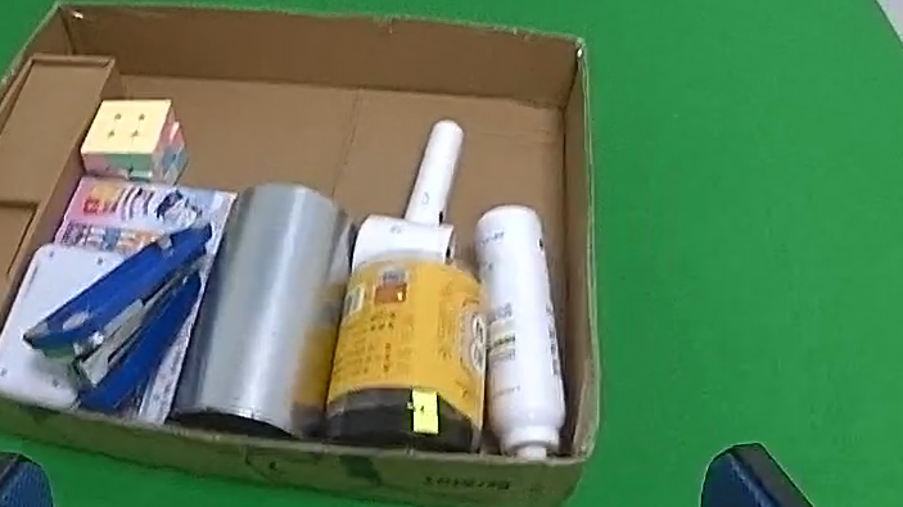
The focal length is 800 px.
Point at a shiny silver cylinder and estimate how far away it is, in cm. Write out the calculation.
Pixel: (260, 354)
Endpoints: (202, 297), (337, 322)
Span in pixels = √((337 − 202)² + (322 − 297)²) = 137 px
Actual span ≈ 8.0 cm
Depth = focal length × actual span ÷ span in pixels = 800 × 8.0 ÷ 137 = 46.7 cm
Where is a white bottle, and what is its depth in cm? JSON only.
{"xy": [524, 372], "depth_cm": 44.4}
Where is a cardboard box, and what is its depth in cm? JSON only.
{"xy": [332, 105], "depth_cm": 65.0}
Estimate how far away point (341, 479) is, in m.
0.430
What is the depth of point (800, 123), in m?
0.636
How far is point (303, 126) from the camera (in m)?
0.636
